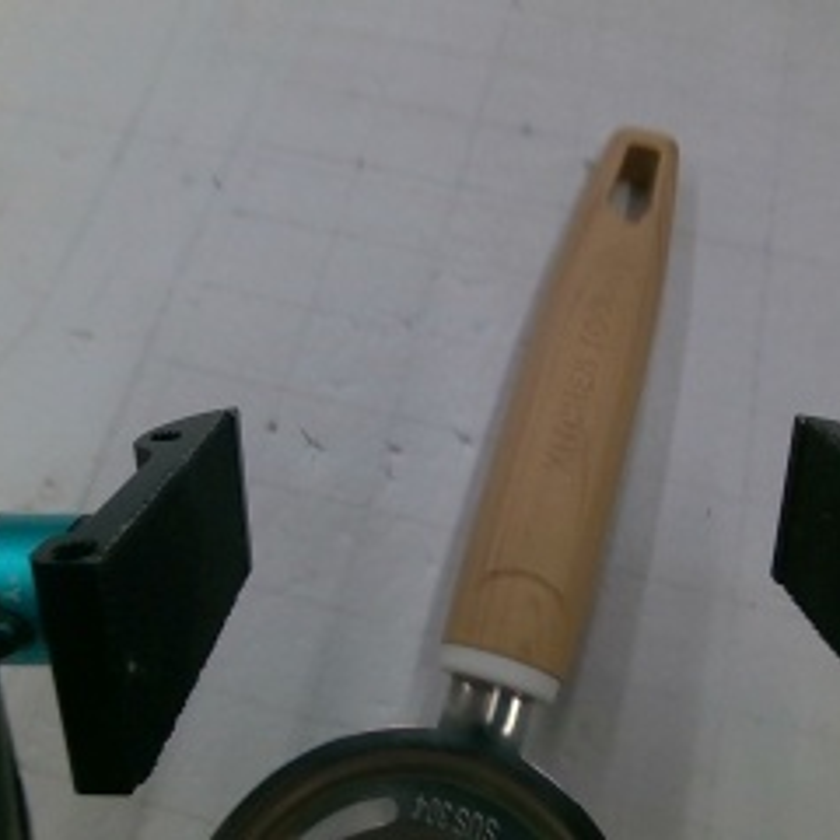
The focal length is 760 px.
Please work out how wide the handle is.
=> Measured across, the handle comes to 0.023 m.
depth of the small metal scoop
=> Along the camera's viewing axis, the small metal scoop is 0.120 m out.
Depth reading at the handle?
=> From the lens, the handle is about 0.136 m away.
